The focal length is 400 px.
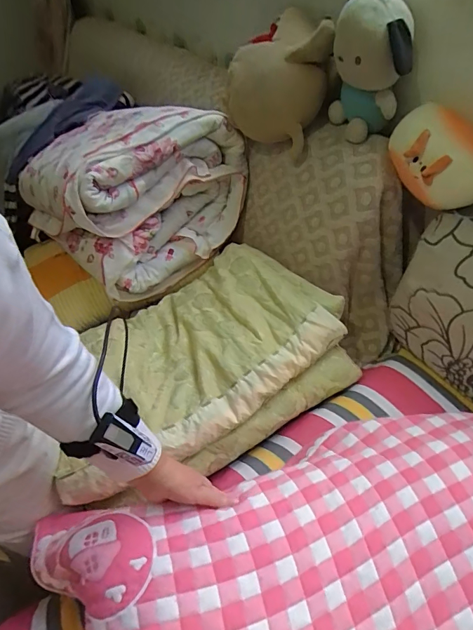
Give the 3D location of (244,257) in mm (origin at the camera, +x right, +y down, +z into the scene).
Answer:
(17, -123, 849)

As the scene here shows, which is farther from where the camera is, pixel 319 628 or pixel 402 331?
pixel 402 331

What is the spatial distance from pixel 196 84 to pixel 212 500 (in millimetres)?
1022

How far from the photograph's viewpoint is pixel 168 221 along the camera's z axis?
3.116ft

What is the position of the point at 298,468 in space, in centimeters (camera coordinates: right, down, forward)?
(8.9, 22.1, 56.9)

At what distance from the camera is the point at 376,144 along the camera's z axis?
0.767 meters

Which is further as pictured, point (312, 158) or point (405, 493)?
point (312, 158)

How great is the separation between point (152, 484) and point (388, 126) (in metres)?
0.755

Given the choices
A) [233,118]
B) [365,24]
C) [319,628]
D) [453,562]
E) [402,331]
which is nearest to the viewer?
[319,628]

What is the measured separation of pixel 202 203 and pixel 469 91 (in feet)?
1.881

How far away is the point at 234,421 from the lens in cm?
65.8

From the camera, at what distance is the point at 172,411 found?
2.155ft

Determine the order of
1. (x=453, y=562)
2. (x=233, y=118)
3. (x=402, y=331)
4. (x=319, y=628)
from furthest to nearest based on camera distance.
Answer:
1. (x=233, y=118)
2. (x=402, y=331)
3. (x=453, y=562)
4. (x=319, y=628)

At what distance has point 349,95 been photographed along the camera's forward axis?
76.9cm

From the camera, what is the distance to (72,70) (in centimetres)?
163.5

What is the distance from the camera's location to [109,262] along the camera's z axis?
85.5cm

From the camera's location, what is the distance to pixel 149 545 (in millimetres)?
475

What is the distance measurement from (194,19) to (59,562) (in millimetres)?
1443

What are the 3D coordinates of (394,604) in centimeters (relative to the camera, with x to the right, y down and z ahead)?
(17.2, 31.4, 42.9)

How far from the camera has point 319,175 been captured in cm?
80.4

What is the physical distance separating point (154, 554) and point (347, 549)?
22.6cm

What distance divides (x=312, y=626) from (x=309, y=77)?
861 mm

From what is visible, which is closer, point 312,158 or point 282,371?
point 282,371
